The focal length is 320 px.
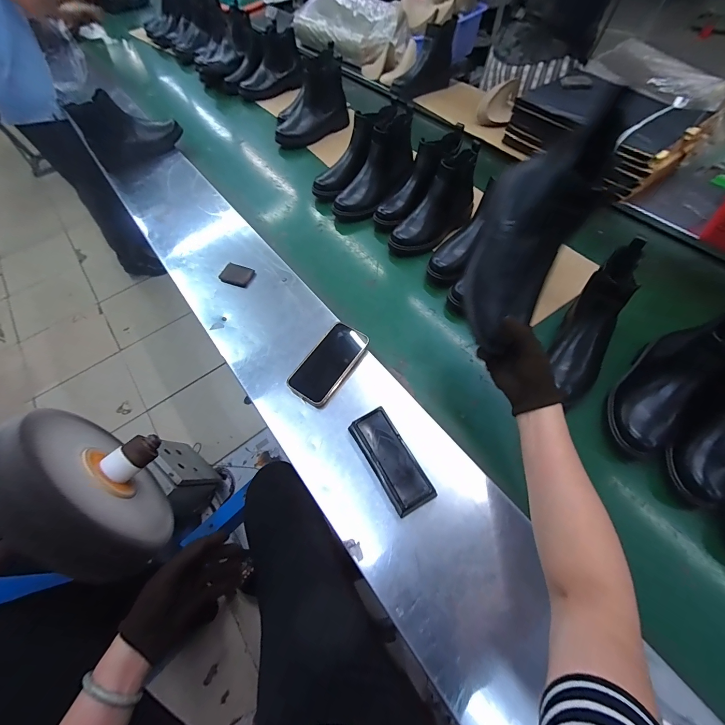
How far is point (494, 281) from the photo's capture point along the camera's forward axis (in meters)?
0.430

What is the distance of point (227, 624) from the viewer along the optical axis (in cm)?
103.3

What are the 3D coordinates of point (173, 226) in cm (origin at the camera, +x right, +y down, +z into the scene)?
(-66.2, -47.8, 113.0)

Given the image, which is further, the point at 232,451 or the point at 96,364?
the point at 96,364

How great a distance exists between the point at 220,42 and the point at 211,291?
1.302 metres

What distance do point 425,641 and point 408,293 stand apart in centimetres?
59.4

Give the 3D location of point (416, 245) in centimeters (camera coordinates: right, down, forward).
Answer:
(12.9, -27.8, 76.8)

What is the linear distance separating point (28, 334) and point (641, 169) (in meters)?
2.479

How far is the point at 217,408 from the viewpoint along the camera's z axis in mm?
1374

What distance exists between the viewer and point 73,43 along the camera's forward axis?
1766 mm

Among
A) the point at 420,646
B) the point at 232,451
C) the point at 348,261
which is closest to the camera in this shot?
the point at 420,646

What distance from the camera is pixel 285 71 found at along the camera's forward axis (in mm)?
1238

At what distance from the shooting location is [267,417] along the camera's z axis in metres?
0.546

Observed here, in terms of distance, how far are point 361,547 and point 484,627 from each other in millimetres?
179

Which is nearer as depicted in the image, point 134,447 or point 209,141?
point 134,447

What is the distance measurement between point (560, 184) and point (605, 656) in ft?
1.516

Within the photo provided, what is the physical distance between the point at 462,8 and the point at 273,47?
32.70 inches

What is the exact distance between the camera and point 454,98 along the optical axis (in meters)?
1.139

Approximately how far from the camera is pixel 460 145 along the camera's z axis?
2.427ft

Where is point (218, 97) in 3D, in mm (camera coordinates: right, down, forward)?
(-579, -1069, 1301)

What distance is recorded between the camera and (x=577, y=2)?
0.783m

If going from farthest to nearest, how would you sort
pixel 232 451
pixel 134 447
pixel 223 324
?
1. pixel 232 451
2. pixel 223 324
3. pixel 134 447

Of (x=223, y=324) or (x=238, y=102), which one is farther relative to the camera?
(x=238, y=102)
